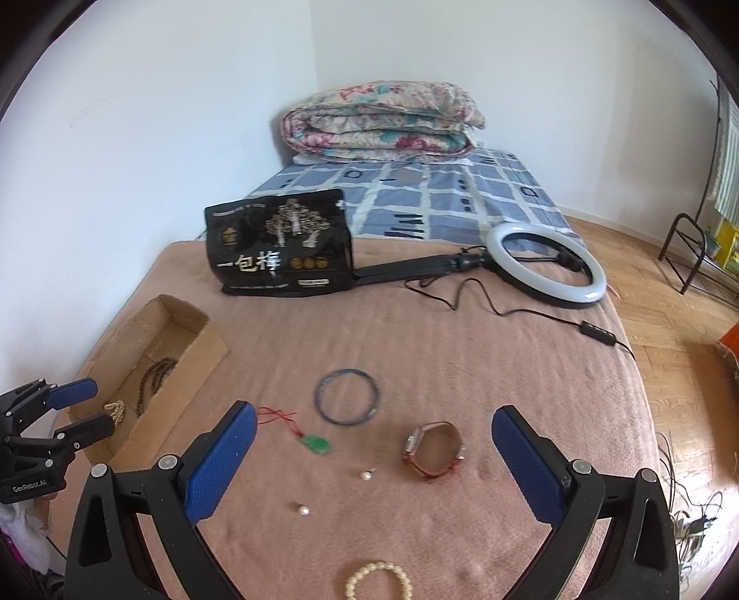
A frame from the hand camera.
**Question:** Work out how far the surface at [537, 457] is from the camera's viewpoint.
(A) 5.1 inches
(B) 2.7 inches
(C) 1.4 inches
(D) 0.8 inches
**Answer:** B

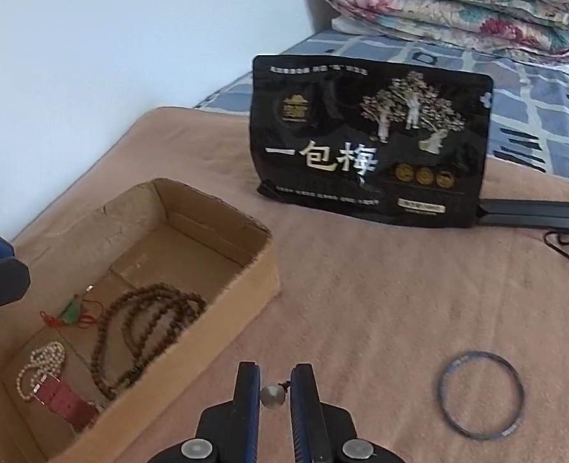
**Question:** Work out how far the surface at [303, 167] is from the camera's viewpoint.
(A) 15.3 inches
(B) 33.3 inches
**Answer:** A

